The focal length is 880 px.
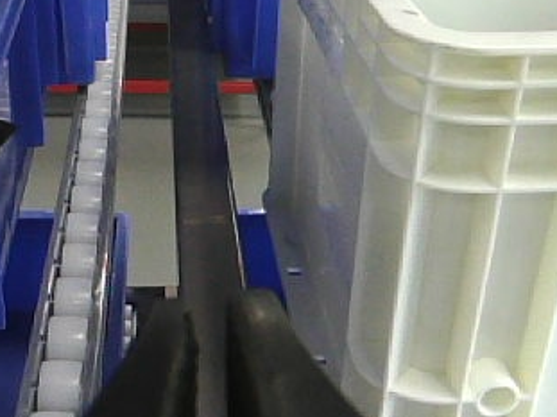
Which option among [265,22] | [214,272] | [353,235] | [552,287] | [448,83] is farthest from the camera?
[265,22]

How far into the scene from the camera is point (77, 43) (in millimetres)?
748

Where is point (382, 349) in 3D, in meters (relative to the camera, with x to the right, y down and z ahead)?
(0.037, 0.051, 0.335)

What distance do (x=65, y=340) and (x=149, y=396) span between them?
0.419 m

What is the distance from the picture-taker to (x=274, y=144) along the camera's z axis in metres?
0.565

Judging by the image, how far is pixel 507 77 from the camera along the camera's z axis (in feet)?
0.885

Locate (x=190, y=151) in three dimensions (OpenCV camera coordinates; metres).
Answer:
(-0.064, -0.041, 0.639)

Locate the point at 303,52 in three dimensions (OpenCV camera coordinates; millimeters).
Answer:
(13, -81, 462)

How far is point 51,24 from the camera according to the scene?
0.695m

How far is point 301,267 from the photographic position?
512 mm

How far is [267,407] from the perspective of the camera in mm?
91

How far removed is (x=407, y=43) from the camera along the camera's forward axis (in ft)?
0.914

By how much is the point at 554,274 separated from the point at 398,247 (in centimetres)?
5.3

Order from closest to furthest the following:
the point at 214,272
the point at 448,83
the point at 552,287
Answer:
the point at 448,83
the point at 552,287
the point at 214,272

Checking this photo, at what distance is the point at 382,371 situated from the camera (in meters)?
0.339

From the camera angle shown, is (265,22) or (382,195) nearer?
(382,195)

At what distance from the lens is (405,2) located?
0.983 feet

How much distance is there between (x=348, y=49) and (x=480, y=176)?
0.287 ft

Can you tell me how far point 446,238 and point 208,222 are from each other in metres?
0.265

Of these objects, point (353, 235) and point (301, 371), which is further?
point (353, 235)

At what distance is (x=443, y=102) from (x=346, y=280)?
0.453 ft

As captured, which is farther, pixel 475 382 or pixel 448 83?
pixel 475 382

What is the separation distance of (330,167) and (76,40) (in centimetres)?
40.0
